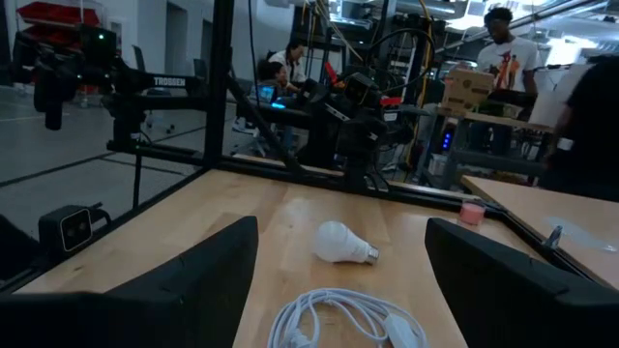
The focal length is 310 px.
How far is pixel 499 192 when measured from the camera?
0.997 meters

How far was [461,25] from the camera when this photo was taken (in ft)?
15.375

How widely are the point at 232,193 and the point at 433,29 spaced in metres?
1.119

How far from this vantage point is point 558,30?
4332 millimetres

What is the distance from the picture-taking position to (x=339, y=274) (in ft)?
1.419

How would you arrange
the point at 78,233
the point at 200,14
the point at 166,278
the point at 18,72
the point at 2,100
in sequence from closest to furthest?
the point at 166,278, the point at 78,233, the point at 18,72, the point at 2,100, the point at 200,14

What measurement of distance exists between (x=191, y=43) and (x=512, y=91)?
4351 mm

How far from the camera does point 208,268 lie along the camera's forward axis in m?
0.070

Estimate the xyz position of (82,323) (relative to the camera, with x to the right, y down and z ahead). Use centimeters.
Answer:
(-2.8, 1.8, 3.8)

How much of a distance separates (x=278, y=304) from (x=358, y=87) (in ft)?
1.416

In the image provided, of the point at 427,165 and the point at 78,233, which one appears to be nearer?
the point at 78,233

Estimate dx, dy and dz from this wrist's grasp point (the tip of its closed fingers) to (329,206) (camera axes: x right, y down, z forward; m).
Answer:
(0.026, 0.044, 0.555)

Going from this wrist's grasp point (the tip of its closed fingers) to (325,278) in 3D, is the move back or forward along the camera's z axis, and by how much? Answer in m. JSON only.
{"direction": "forward", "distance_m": 0.308}

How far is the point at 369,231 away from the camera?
576 mm

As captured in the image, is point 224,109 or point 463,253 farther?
point 224,109

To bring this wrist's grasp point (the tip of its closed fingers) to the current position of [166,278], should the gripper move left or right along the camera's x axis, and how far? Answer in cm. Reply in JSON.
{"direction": "left", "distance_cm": 4.1}

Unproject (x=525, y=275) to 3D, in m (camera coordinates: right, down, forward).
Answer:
(0.045, 0.021, 0.066)

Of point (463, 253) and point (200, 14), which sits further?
point (200, 14)

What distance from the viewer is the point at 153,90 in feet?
2.574

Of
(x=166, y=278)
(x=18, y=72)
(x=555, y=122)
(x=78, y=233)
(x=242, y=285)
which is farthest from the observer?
(x=555, y=122)

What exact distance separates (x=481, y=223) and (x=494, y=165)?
1.889m

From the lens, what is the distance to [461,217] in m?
0.704

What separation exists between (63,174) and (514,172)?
11.342 feet

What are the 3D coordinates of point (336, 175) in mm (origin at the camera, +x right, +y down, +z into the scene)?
(60, -2, 792)

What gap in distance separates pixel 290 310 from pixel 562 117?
8.132 feet

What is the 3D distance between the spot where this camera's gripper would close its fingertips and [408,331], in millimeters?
269

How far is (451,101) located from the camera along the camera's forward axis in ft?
7.813
